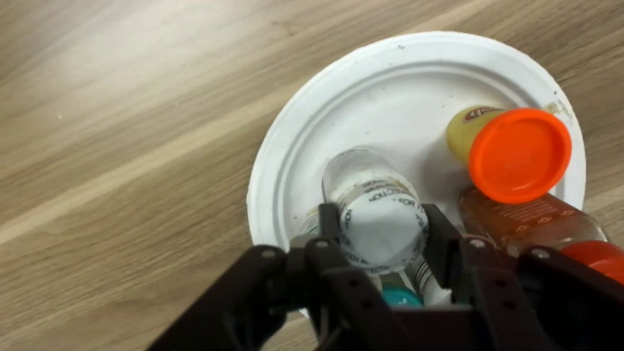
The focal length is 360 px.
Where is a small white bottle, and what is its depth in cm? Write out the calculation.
Position in the image: (384, 227)
Edges: (340, 221), (416, 195)
Span in the image = √((416 - 340)² + (221 - 195)²) = 80 px
Actual span ≈ 3.4 cm
Depth = focal length × actual span / span in the image = 360 × 3.4 / 80 = 15.3 cm
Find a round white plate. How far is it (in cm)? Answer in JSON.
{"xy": [380, 103], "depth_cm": 22.4}
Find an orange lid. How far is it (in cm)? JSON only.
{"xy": [520, 150], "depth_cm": 18.4}
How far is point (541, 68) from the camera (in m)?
0.20
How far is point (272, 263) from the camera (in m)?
0.11
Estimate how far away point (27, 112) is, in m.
0.23
